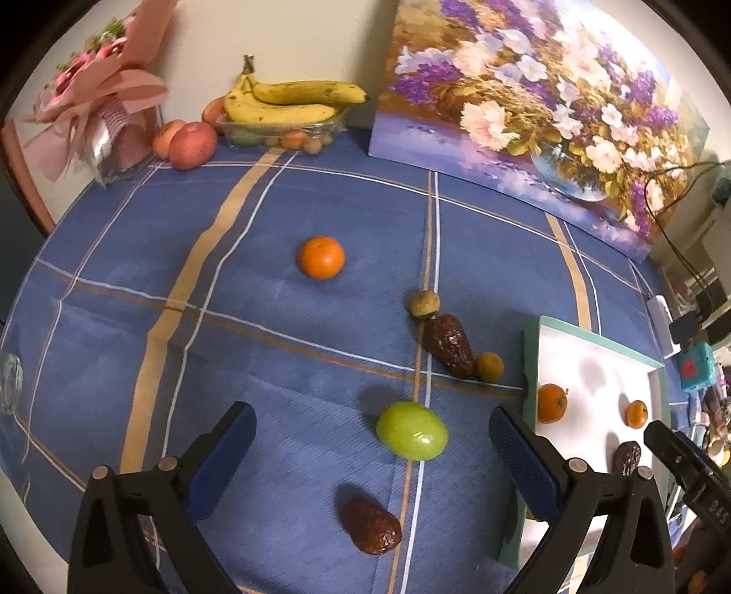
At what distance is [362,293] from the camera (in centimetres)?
24.5

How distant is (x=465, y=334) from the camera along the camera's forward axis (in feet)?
0.716

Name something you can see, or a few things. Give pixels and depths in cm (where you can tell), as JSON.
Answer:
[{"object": "green fruit", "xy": [412, 436], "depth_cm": 16.8}, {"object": "dark wrinkled fruit", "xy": [371, 525], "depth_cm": 14.3}, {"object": "flower painting", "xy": [525, 105], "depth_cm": 24.8}, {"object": "pink bouquet", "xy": [100, 100]}, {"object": "plastic box", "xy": [267, 135], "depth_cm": 31.5}]

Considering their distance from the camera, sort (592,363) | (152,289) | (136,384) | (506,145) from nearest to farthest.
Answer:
(136,384)
(152,289)
(592,363)
(506,145)

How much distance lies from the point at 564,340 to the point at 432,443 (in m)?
0.194

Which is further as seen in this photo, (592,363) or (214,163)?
(214,163)

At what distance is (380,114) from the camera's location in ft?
0.985

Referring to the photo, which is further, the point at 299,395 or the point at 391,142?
the point at 391,142

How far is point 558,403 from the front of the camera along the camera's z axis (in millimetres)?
190

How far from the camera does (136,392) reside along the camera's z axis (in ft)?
0.563

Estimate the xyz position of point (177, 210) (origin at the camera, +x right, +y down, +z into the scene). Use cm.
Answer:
(-23.4, -13.5, 26.3)

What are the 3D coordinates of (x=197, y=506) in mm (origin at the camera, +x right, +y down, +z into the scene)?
(-47, 51, 53)

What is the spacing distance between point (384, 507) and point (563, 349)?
23.6 centimetres

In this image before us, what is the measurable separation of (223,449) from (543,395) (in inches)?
9.06

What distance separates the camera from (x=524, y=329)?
250 mm

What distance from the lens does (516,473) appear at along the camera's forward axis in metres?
0.078

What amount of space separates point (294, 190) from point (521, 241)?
28.6cm

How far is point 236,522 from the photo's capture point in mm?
147
